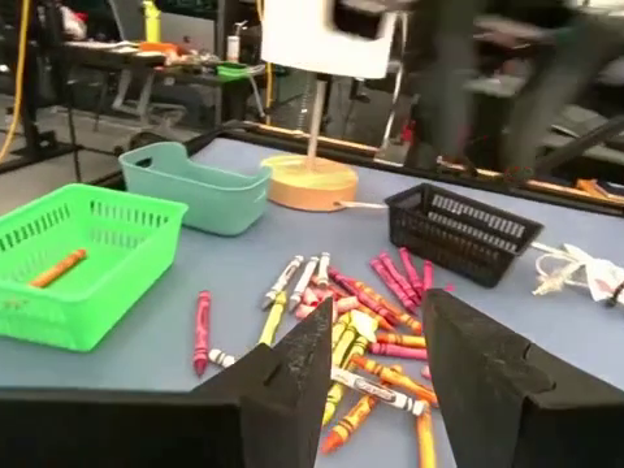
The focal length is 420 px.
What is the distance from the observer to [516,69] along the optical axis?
220mm

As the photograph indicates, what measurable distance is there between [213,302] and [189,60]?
2.064m

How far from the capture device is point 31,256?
1.137ft

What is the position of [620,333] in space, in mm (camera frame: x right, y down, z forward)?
(298, 96, 388)

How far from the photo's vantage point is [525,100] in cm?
19.3

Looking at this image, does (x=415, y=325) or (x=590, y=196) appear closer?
(x=415, y=325)

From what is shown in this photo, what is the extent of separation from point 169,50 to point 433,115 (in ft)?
7.810

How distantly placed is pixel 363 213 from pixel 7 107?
398.0 centimetres

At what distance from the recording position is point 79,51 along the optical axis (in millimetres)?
2098

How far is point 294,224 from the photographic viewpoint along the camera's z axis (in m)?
0.506

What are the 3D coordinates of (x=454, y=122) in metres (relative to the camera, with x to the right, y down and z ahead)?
(0.063, -0.049, 0.182)

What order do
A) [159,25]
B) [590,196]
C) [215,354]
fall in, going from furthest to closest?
[159,25], [590,196], [215,354]

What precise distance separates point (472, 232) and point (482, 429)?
481mm

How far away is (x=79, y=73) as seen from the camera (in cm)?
335.3

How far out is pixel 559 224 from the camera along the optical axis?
0.621 metres

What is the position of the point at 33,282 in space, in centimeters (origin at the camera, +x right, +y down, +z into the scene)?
(-21.6, 3.8, 33.4)

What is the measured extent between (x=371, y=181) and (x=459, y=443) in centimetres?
60.6

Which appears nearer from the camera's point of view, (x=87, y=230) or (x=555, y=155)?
(x=87, y=230)

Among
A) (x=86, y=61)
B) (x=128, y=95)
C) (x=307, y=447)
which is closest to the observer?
(x=307, y=447)

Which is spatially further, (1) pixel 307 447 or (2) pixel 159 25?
(2) pixel 159 25

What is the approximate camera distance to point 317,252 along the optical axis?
45.3cm

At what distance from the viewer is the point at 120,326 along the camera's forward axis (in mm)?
317

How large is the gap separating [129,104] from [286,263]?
9.898ft
